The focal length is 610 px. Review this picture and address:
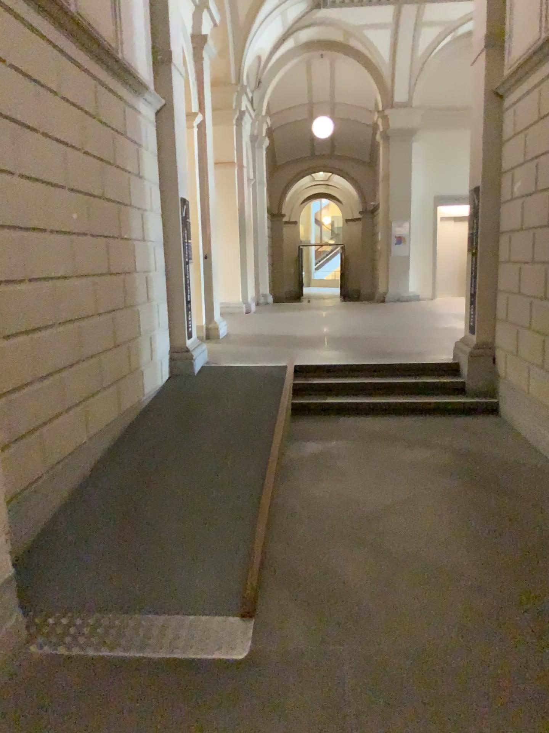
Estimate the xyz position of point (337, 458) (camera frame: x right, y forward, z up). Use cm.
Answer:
(50, 475, -78)

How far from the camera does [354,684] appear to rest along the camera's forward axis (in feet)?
7.41

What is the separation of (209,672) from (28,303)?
207 centimetres

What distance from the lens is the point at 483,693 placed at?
2184mm

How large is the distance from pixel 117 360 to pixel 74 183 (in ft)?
4.72

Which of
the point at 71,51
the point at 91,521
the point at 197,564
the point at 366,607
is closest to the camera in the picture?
the point at 366,607

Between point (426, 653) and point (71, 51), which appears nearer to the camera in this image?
point (426, 653)

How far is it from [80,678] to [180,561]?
85 cm

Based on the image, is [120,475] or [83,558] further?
[120,475]

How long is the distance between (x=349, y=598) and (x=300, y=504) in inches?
43.5

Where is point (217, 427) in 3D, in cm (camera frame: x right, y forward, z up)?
(-46, 492, -55)

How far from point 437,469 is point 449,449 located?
49 cm

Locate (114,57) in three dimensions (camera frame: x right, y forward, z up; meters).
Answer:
(-1.26, 4.80, 2.39)

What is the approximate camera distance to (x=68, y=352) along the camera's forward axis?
12.5 feet

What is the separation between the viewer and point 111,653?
2.45m

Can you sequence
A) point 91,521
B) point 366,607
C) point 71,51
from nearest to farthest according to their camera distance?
point 366,607 → point 91,521 → point 71,51

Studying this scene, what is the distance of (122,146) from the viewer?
498 centimetres

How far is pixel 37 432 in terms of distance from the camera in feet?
11.0

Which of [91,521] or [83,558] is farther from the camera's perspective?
[91,521]

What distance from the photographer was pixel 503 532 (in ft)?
11.2

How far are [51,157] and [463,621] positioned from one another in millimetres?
3309

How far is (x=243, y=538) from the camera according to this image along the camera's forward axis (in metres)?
3.28

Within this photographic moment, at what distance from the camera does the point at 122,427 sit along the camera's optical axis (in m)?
4.86
